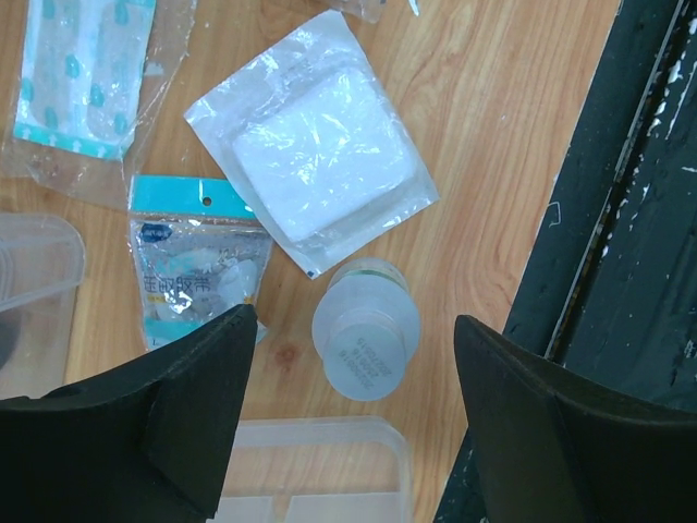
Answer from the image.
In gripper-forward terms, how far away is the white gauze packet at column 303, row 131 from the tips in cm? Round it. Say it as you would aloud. eleven centimetres
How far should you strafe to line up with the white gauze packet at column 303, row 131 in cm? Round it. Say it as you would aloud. left by three centimetres
